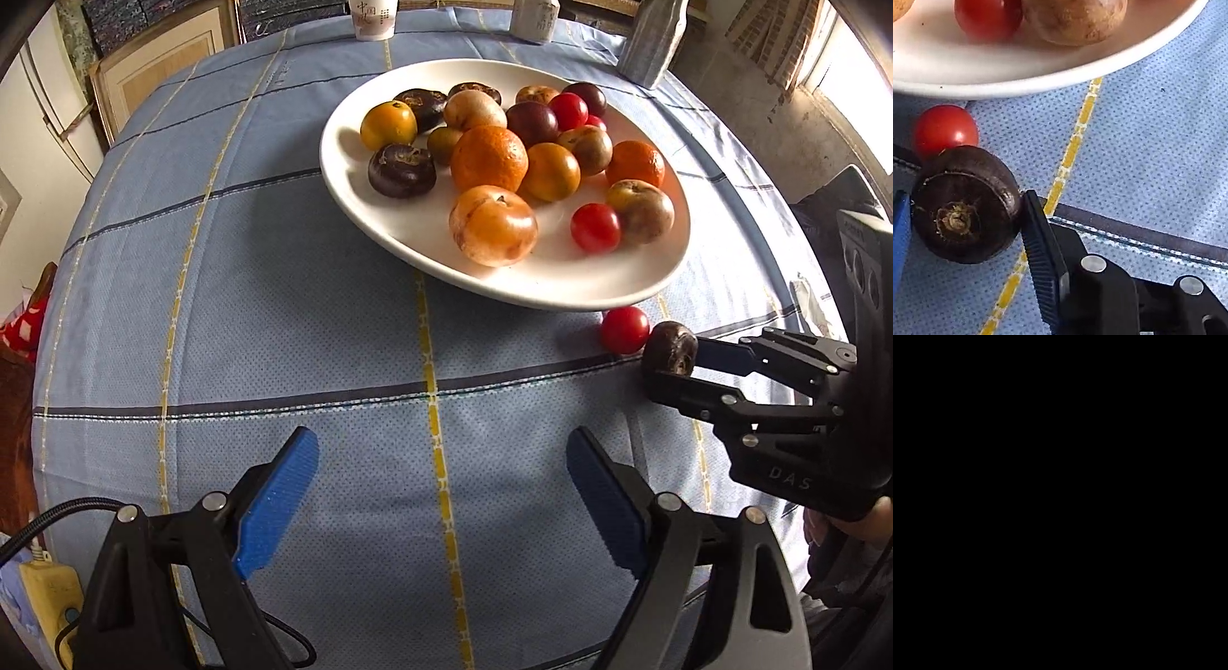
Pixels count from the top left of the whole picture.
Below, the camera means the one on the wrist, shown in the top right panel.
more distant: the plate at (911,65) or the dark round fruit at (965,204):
The plate.
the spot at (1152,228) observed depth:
0.131 m.
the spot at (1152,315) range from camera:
0.078 m.
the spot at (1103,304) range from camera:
0.072 m.
